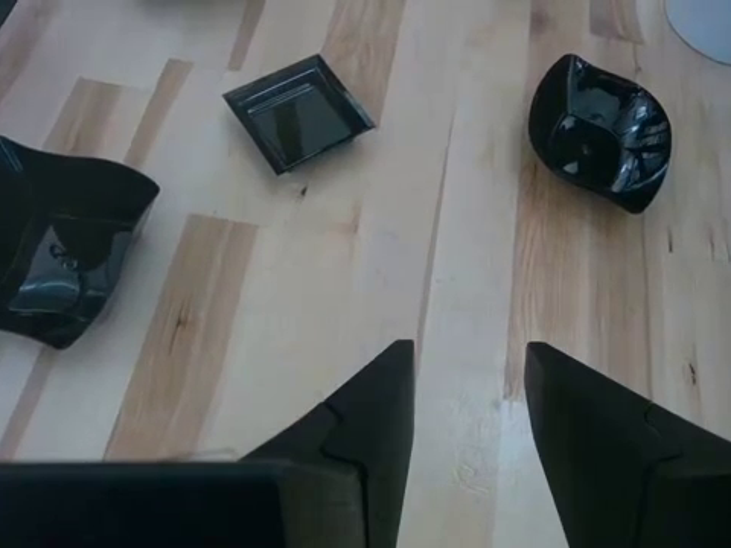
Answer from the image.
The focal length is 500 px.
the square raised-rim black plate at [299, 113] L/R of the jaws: Left.
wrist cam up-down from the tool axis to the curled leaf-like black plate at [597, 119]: 1.7 inches up.
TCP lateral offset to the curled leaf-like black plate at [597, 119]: 3.6 inches right.
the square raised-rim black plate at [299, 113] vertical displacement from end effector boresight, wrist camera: 1.8 inches up.
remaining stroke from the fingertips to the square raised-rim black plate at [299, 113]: 8.0 inches.
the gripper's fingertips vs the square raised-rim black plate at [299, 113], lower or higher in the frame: Lower.
